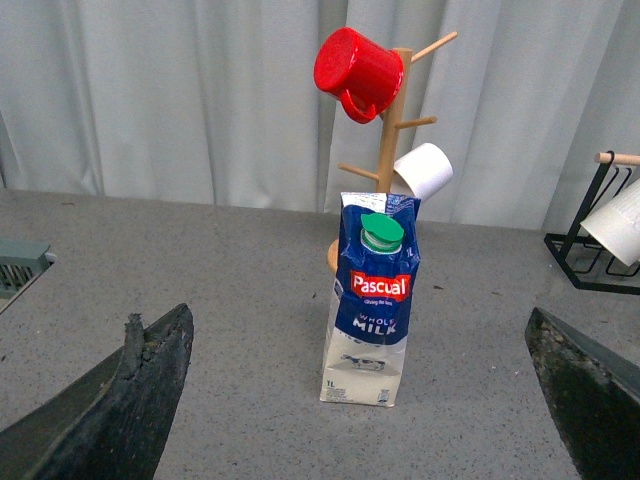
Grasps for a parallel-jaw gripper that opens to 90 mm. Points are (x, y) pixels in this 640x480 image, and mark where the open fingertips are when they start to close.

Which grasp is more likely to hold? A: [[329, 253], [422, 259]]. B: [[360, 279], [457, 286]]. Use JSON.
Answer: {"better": "A", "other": "slips"}

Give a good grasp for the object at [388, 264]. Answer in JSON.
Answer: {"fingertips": [[324, 246], [425, 255]]}

